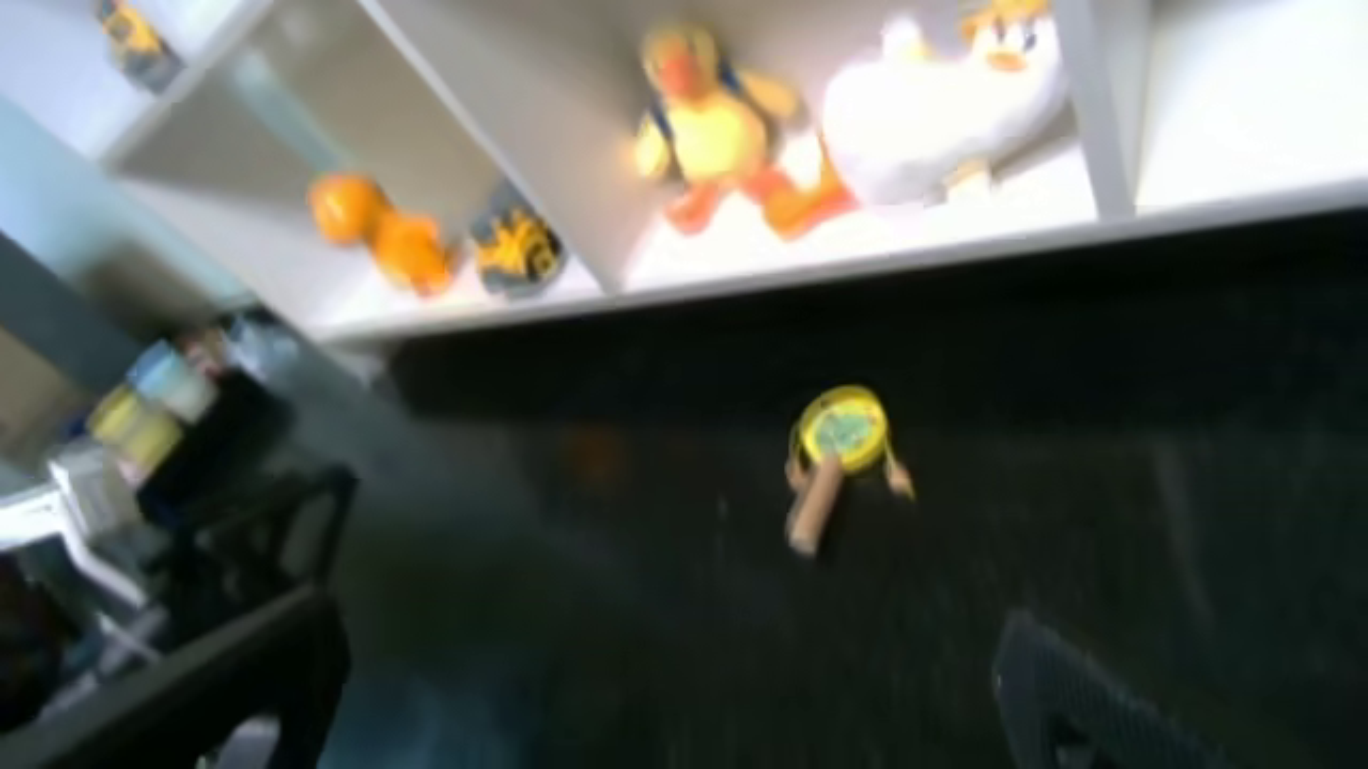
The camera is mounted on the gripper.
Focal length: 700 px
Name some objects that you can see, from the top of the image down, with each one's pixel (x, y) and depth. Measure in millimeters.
yellow toy truck: [140, 52]; 588 mm
white shelf: [56, 60]; 682 mm
white shelf: [1247, 97]; 306 mm
yellow duck toy: [708, 116]; 473 mm
white duck toy: [903, 124]; 339 mm
white shelf: [1048, 186]; 333 mm
orange toy figure: [347, 208]; 628 mm
yellow toy truck: [518, 255]; 545 mm
white shelf: [372, 308]; 769 mm
yellow rattle drum: [845, 430]; 405 mm

